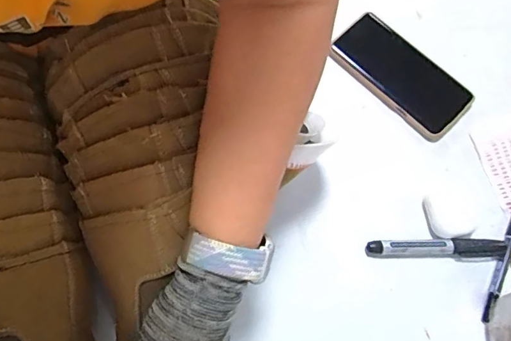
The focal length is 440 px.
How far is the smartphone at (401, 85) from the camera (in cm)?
51.8
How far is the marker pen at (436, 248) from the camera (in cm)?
45.4
